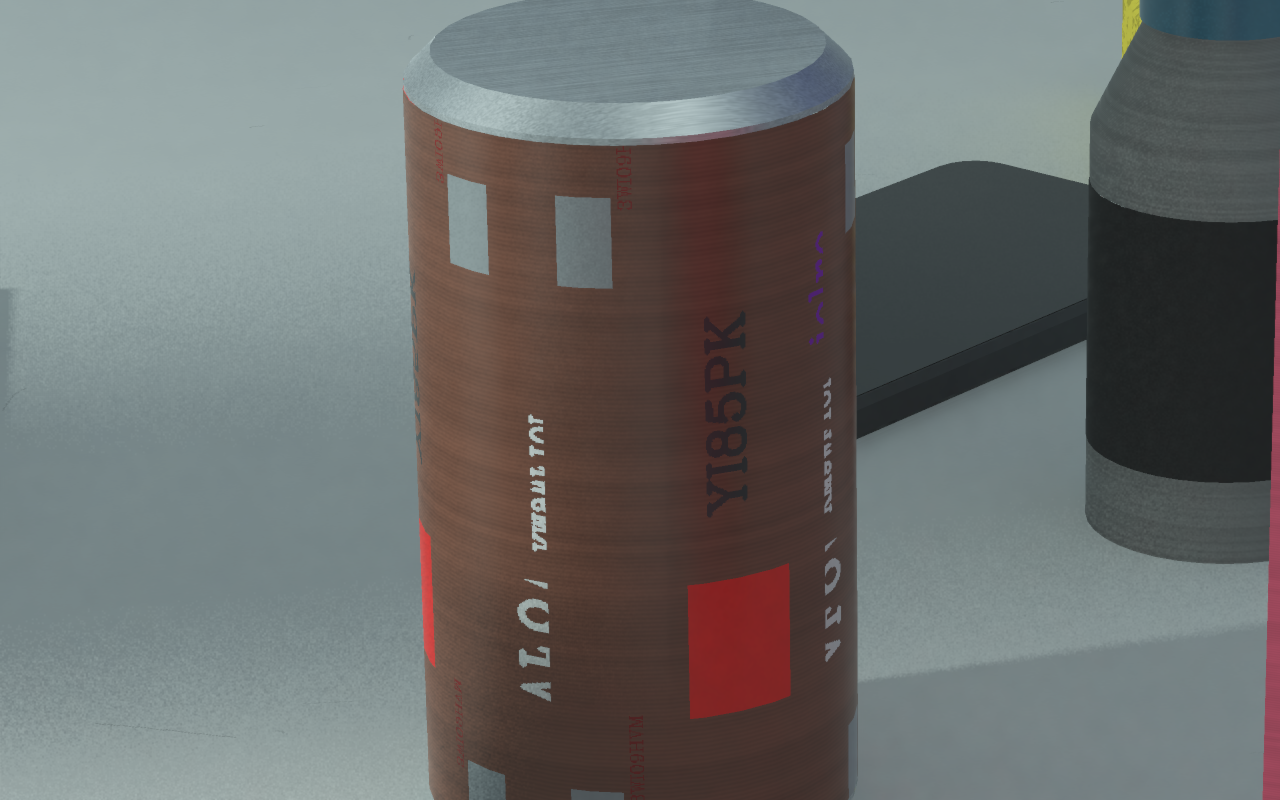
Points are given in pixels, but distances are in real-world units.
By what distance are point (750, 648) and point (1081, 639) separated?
0.368ft

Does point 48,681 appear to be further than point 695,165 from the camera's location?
Yes

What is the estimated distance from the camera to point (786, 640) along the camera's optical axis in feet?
2.410

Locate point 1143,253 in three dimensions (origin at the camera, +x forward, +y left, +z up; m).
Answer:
(0.843, -0.085, 0.025)

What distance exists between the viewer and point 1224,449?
2.785 feet

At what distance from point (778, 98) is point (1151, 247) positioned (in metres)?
0.150

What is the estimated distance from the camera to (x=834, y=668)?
0.746 m

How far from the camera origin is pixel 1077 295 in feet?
3.158

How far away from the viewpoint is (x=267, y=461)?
2.989 feet

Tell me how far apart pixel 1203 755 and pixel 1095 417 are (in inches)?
3.82

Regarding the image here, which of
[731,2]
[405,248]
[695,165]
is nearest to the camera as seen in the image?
[695,165]

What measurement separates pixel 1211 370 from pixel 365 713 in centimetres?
15.7

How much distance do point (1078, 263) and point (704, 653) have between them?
271 millimetres

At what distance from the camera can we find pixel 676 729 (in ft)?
2.399

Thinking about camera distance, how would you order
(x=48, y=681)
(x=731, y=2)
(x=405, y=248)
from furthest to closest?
(x=405, y=248)
(x=48, y=681)
(x=731, y=2)

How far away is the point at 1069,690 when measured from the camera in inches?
31.81

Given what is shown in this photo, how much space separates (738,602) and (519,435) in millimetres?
41

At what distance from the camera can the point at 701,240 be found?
70.6 centimetres

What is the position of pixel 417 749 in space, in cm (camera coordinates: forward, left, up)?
(79.2, 3.5, -5.5)

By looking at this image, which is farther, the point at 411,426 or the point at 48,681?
the point at 411,426

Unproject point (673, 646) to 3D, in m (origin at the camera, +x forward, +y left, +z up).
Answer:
(0.726, -0.005, -0.036)

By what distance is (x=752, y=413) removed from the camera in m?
0.718
